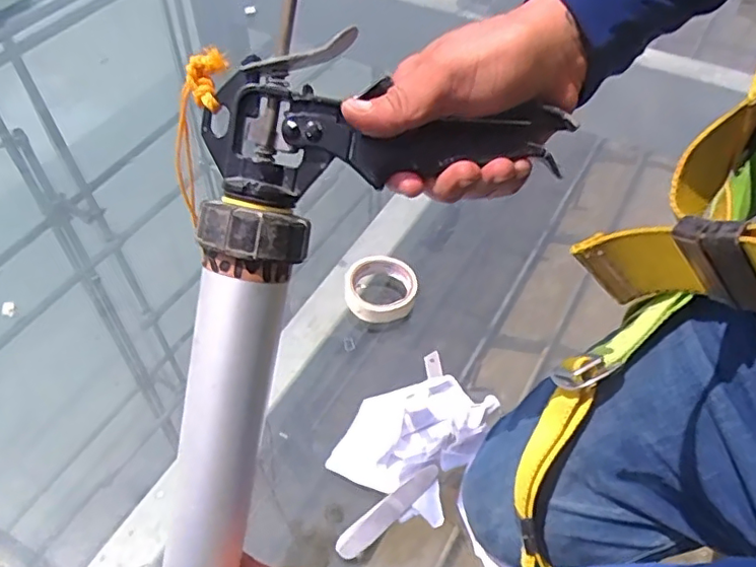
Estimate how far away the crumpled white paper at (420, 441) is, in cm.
63.4
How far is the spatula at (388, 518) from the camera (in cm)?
59.9
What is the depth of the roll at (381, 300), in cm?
75.1
